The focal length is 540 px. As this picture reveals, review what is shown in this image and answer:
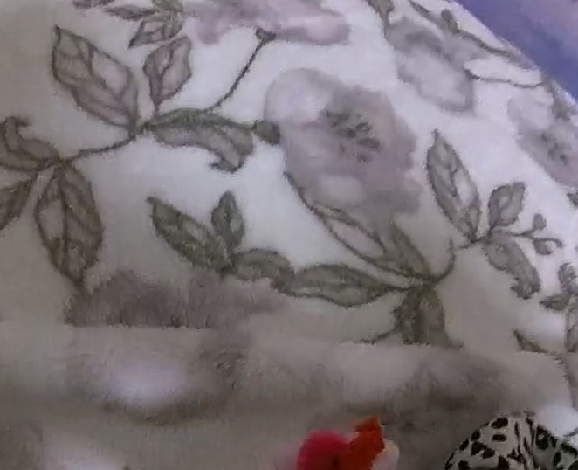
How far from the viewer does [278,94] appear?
0.202 m

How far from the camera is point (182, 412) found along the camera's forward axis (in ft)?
0.437

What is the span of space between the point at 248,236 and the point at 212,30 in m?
0.096

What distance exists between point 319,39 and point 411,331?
133 millimetres

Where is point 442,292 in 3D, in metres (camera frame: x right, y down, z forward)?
(0.054, 0.019, 0.185)

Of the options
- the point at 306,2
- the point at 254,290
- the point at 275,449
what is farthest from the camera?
the point at 306,2

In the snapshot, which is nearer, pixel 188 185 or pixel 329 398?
pixel 329 398

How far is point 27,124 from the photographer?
161mm

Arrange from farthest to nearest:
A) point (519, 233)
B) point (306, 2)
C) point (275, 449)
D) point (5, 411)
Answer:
point (306, 2)
point (519, 233)
point (275, 449)
point (5, 411)

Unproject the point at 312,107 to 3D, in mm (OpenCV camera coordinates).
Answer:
(9, -50, 204)

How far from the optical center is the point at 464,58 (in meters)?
0.262

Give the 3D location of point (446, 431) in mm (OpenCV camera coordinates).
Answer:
(52, 62, 161)

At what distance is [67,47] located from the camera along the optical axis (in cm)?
18.1

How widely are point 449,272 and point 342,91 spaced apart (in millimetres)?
84

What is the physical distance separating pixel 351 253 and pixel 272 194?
33 mm

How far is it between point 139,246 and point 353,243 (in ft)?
0.231

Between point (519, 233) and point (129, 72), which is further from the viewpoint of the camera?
point (519, 233)

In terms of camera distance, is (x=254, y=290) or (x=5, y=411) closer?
(x=5, y=411)

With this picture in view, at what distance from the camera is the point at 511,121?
9.92 inches

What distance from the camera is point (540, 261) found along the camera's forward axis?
21.4cm

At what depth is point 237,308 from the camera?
0.155 metres

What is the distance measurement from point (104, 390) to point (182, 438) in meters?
0.025

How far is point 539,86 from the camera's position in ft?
0.920
